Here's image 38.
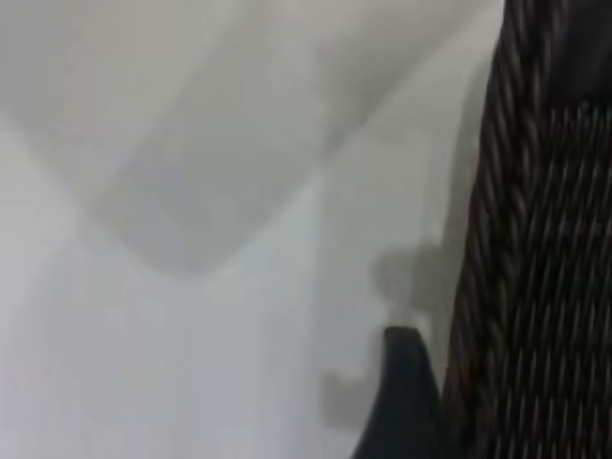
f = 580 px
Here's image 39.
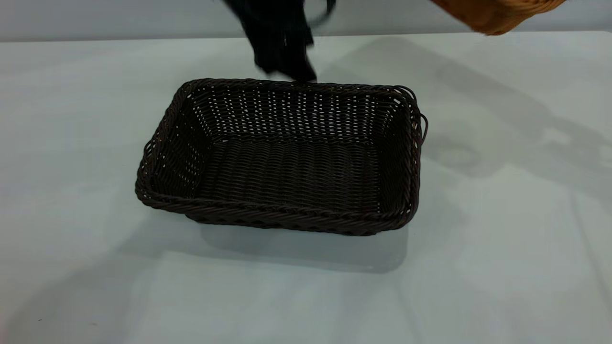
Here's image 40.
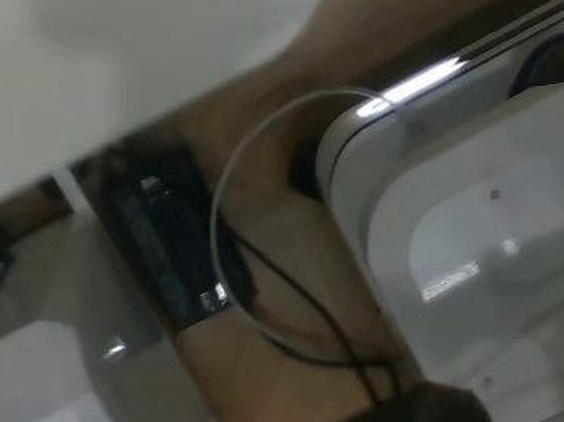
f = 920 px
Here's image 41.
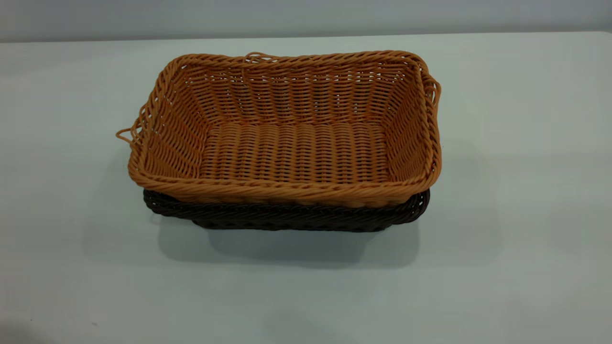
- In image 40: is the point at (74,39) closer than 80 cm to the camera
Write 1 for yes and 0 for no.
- 1
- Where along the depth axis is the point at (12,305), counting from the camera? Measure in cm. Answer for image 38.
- In camera coordinates, the point at (12,305) has a depth of 32.9 cm.
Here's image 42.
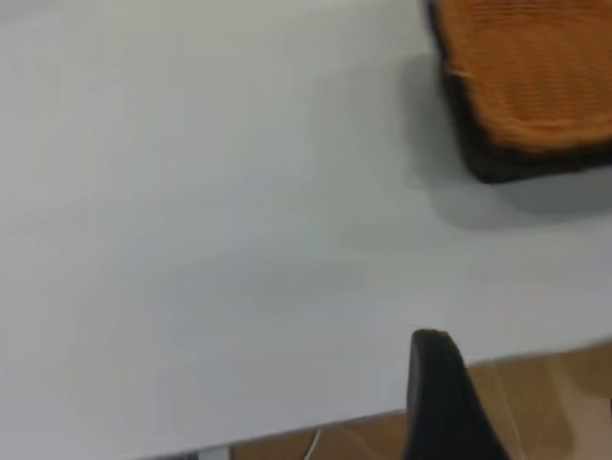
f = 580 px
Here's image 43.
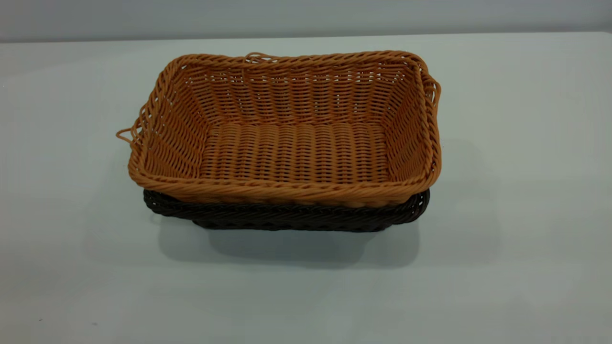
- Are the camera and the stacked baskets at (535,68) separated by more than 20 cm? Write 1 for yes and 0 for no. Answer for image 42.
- 1
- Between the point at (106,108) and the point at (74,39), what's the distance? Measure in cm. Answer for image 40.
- From the point at (106,108) to the point at (74,39) it is 3.0 cm.
